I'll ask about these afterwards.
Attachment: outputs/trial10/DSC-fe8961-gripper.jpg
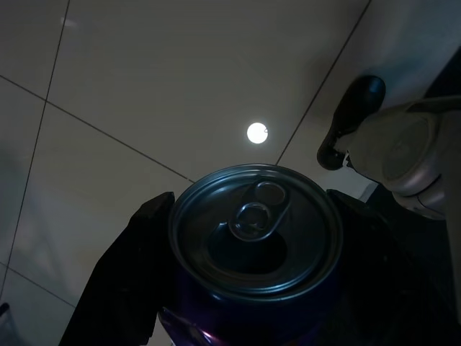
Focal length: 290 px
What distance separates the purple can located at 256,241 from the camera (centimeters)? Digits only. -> 7.7
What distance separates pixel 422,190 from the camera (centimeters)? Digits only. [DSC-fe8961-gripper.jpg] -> 21.1
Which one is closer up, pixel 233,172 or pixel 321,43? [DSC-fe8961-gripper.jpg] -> pixel 233,172
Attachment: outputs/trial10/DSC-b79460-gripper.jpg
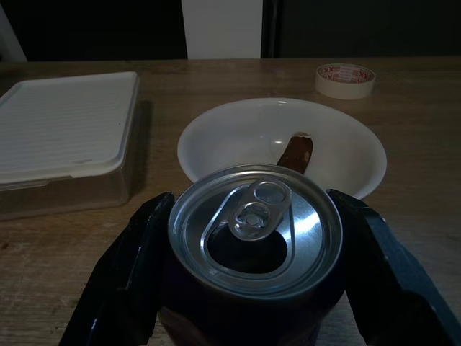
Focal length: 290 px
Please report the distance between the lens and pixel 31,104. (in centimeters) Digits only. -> 34.2
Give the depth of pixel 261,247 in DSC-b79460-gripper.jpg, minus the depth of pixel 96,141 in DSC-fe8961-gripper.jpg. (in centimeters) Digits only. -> -59.3
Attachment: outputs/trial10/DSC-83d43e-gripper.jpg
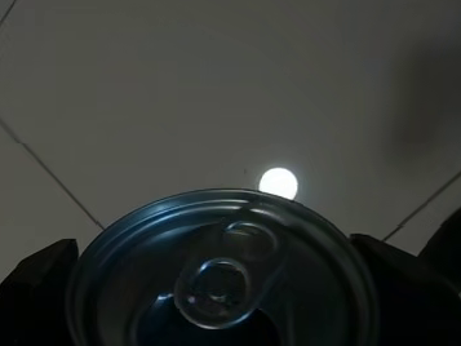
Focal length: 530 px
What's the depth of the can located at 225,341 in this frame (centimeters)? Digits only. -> 7.9
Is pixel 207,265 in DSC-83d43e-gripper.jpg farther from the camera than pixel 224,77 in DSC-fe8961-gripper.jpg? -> no
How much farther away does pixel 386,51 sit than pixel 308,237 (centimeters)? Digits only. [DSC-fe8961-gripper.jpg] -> 39.8
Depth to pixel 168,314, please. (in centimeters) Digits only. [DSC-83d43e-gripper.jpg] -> 8.1
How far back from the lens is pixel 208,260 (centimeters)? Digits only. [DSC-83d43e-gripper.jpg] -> 8.5
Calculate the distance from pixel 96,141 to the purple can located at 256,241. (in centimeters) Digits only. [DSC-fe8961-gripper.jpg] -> 68.2
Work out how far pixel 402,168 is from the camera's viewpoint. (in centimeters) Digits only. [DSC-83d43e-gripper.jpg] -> 57.5
